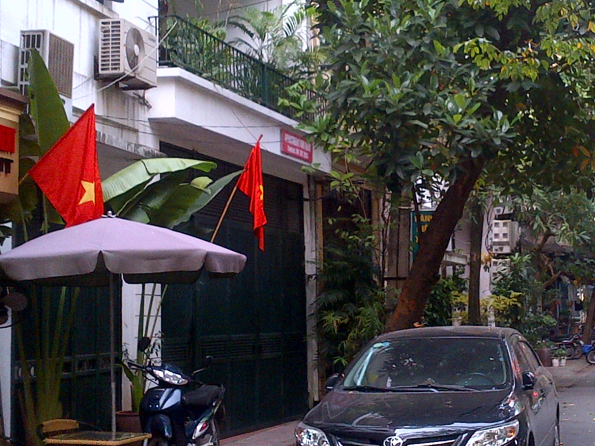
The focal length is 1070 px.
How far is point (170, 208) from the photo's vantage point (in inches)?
428

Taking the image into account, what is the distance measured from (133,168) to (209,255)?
6.44ft

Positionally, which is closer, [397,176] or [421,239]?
[397,176]

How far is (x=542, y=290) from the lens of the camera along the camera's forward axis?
32281 millimetres

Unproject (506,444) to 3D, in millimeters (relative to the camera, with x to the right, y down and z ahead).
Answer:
(1611, 1711, 8181)

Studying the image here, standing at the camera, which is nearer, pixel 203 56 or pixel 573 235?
pixel 203 56

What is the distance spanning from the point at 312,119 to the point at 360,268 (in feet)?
12.2

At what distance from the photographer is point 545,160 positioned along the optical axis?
1444 centimetres

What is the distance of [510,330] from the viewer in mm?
11098

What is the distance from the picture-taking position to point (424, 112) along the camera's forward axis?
474 inches

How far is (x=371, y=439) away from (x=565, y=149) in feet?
23.2

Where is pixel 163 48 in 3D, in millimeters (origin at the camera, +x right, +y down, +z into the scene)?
(-1664, -2183, 13550)

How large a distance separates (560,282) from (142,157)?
1329 inches

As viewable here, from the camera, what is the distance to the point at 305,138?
15266 millimetres

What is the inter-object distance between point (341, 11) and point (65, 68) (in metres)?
3.48

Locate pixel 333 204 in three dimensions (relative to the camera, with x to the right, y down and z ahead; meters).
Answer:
(0.69, -0.35, 20.54)

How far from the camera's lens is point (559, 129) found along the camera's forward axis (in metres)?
13.9

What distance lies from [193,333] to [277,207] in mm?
3972

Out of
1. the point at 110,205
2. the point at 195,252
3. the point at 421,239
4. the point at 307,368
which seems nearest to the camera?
the point at 195,252

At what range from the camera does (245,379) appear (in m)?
16.0

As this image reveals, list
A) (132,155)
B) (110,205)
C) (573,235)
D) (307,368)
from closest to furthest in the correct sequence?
(110,205), (132,155), (307,368), (573,235)

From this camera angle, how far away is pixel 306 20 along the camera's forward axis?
1884 centimetres
